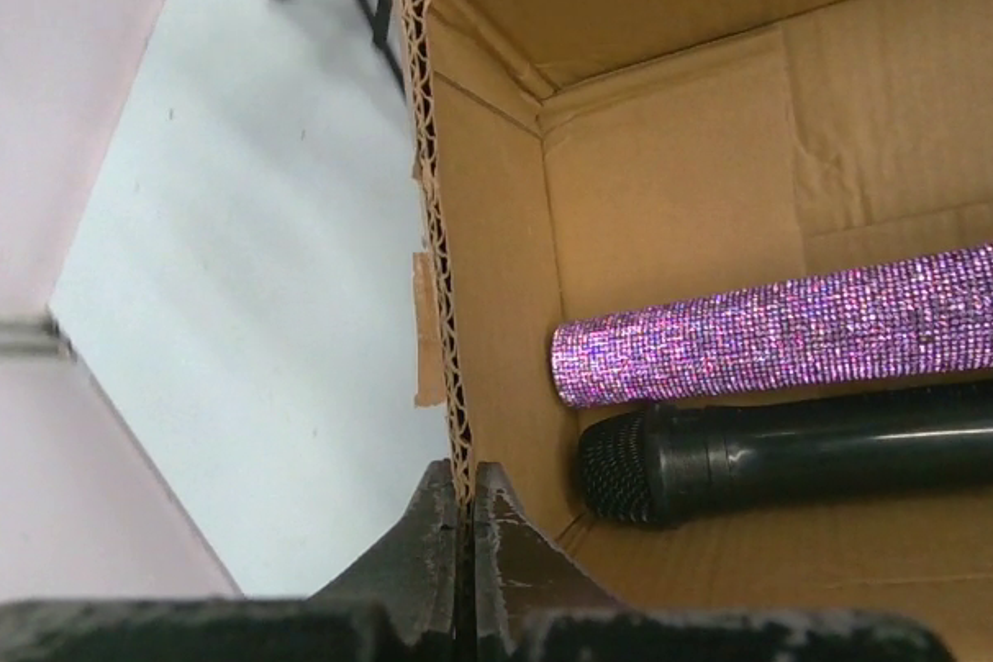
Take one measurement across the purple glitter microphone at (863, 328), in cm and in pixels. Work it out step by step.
True size ≈ 3.7 cm
Edges: (854, 270), (871, 376)
Size in the image = √((871 - 854)² + (376 - 270)²) = 107 px
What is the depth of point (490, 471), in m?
0.133
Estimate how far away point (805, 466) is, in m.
0.244
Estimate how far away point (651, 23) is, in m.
0.258
